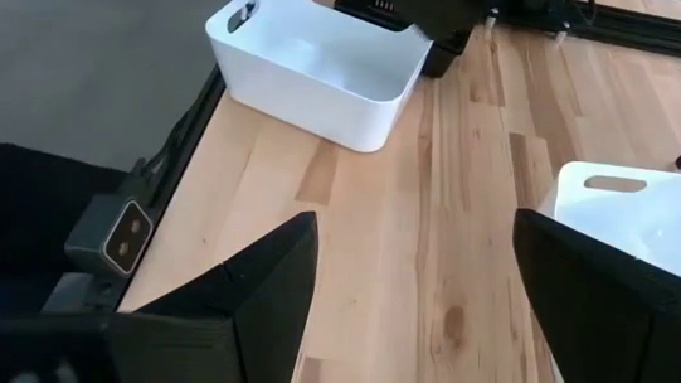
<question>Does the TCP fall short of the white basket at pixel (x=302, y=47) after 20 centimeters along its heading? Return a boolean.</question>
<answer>true</answer>
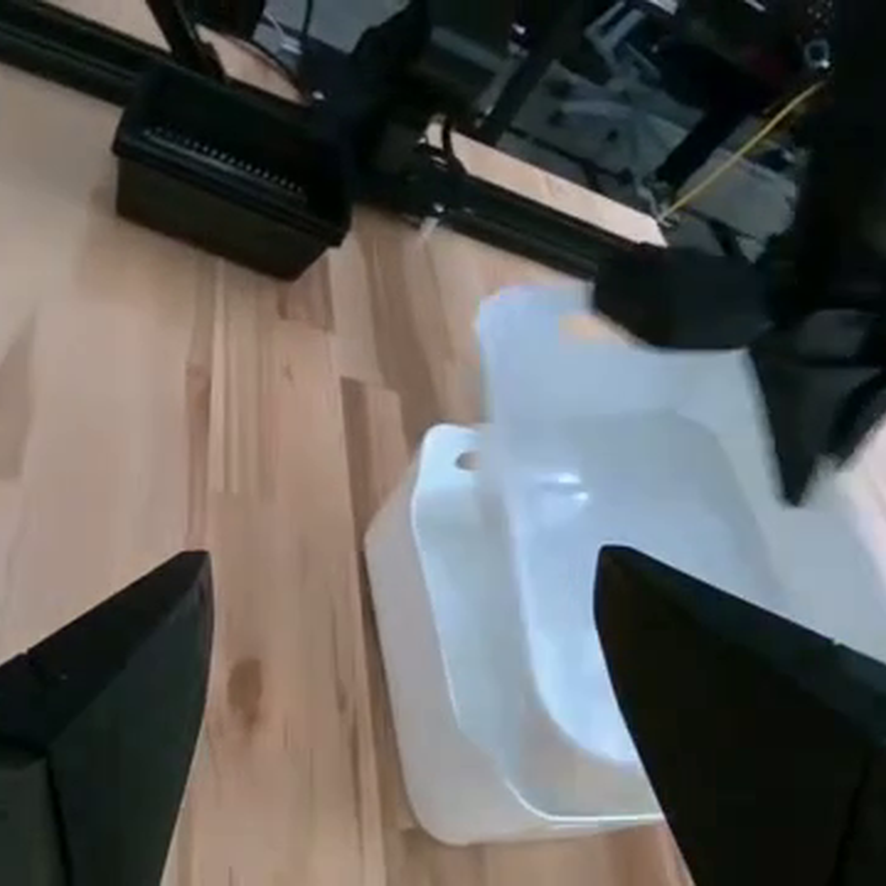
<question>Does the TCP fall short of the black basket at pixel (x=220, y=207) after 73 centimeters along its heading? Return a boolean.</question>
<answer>false</answer>
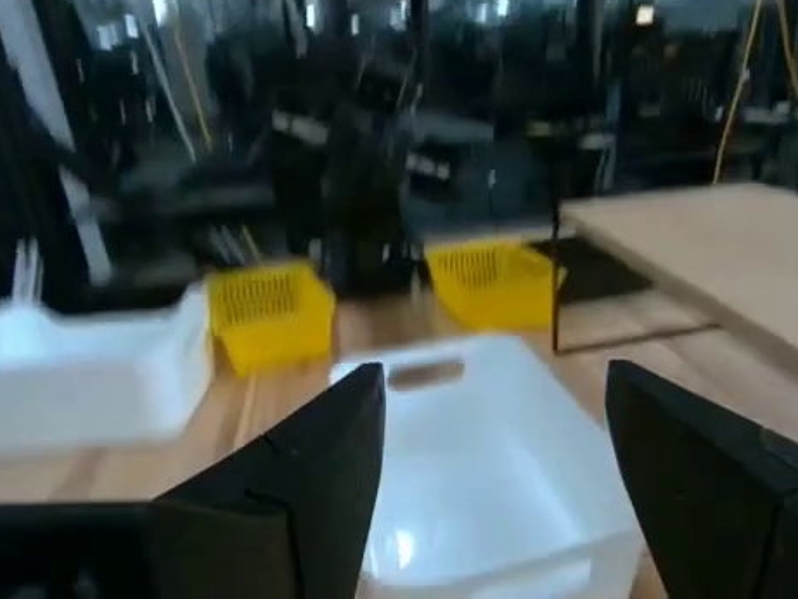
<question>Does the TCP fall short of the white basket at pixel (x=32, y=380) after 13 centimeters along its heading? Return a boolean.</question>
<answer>true</answer>
